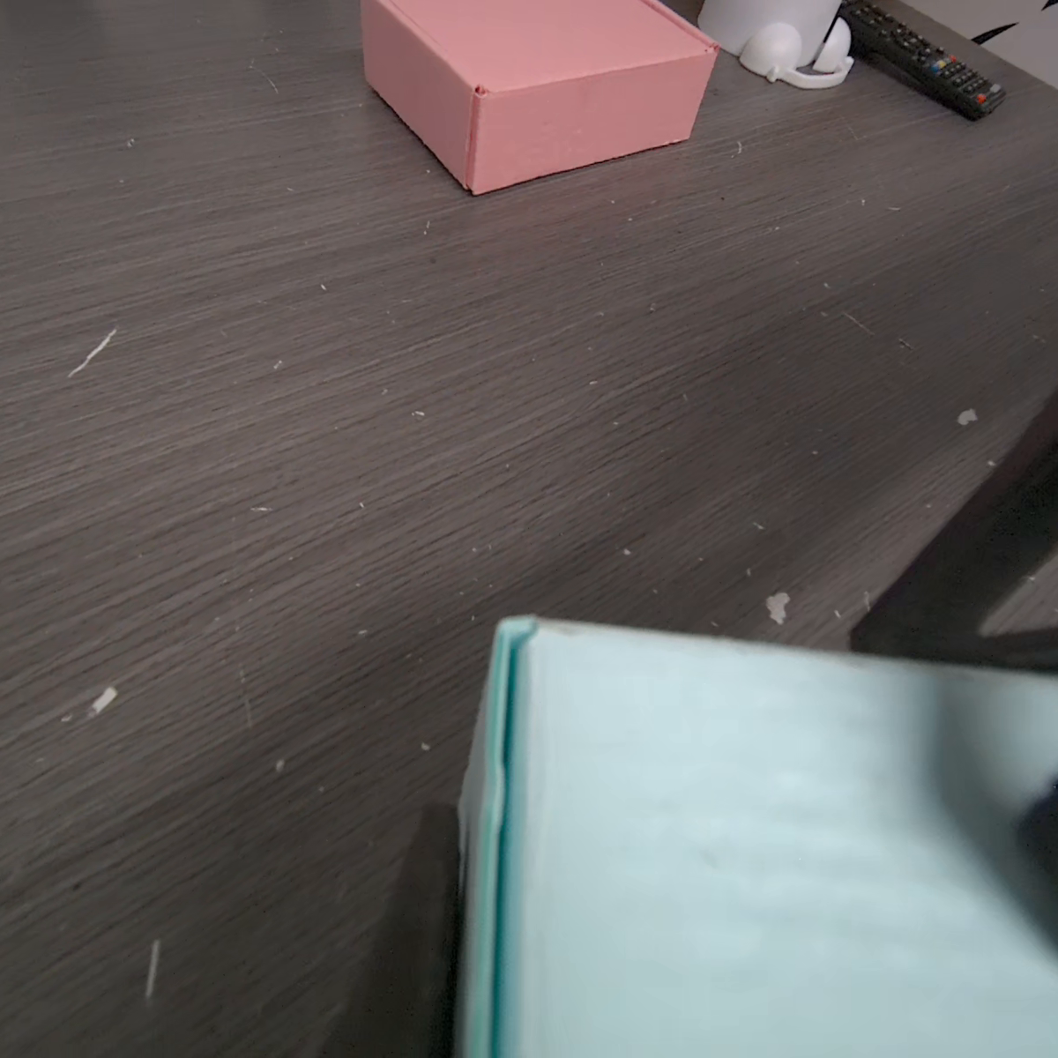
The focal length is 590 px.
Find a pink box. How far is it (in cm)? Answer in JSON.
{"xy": [530, 90], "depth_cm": 25.8}
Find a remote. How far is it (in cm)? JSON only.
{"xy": [882, 34], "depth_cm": 42.7}
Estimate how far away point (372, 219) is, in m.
0.263
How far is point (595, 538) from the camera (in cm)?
19.1
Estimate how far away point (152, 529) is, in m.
0.172
